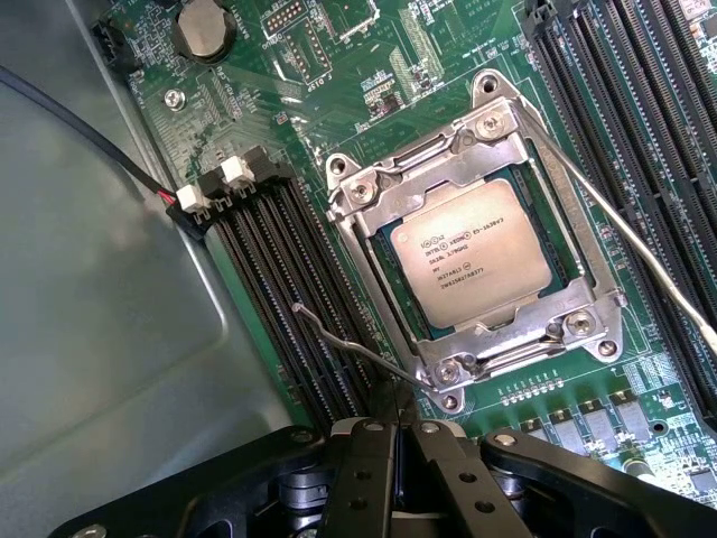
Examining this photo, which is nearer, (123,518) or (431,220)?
(123,518)

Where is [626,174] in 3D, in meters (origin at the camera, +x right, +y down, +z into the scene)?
(0.082, -0.030, 0.133)

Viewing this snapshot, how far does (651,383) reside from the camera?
144mm

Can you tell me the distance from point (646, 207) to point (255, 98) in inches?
5.34

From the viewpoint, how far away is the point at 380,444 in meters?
0.100

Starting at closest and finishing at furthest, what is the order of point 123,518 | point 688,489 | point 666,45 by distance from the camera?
point 123,518 → point 666,45 → point 688,489

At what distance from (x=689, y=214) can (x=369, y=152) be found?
0.101 metres

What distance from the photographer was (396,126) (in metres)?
0.150

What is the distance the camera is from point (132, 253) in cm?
14.3

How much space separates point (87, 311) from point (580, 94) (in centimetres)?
15.6

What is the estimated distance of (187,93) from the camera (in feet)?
0.547

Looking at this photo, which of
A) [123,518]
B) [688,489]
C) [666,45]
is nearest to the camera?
[123,518]

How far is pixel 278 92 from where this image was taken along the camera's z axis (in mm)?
158

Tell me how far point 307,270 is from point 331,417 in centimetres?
5.9

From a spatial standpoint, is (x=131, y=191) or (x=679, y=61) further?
(x=131, y=191)

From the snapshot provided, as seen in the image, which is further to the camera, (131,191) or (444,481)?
(131,191)

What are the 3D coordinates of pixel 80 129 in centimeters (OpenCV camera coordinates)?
(-9.0, -4.7, 14.2)

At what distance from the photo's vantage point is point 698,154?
0.128m

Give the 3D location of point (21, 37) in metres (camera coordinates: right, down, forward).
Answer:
(-0.106, -0.075, 0.138)

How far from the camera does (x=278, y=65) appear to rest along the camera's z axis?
15.6cm

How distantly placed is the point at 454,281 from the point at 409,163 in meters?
0.042

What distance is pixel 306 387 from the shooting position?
0.567 ft

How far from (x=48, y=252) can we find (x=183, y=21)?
0.097 meters
